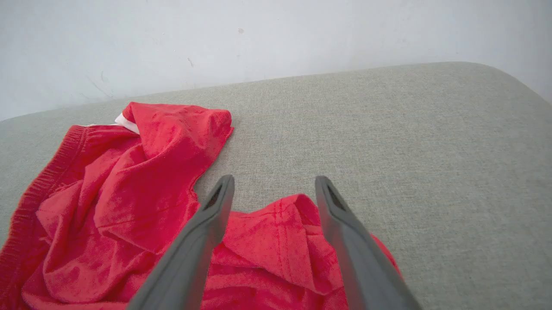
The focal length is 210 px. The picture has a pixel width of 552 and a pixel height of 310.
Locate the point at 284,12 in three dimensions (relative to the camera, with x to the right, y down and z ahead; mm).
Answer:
(17, -284, 371)

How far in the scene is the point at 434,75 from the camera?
11.44 inches

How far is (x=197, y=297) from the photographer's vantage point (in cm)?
6.4

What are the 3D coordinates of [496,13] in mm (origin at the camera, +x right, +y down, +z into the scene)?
(395, -282, 343)

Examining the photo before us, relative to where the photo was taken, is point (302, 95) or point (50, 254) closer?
point (50, 254)

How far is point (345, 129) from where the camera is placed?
0.763ft

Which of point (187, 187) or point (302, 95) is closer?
point (187, 187)

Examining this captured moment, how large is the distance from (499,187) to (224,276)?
22.9 cm

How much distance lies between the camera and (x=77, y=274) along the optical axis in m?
0.149

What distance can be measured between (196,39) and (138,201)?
0.387 meters

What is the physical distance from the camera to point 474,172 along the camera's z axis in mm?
179

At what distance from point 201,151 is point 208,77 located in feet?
1.154

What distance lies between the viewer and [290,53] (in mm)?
427

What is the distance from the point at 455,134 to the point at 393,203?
0.380 ft

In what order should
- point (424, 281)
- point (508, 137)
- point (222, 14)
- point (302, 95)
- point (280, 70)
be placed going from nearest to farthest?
point (424, 281) < point (508, 137) < point (302, 95) < point (222, 14) < point (280, 70)

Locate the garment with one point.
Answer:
(130, 194)

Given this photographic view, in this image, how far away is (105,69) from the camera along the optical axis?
0.469 metres

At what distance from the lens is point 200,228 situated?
0.248 ft
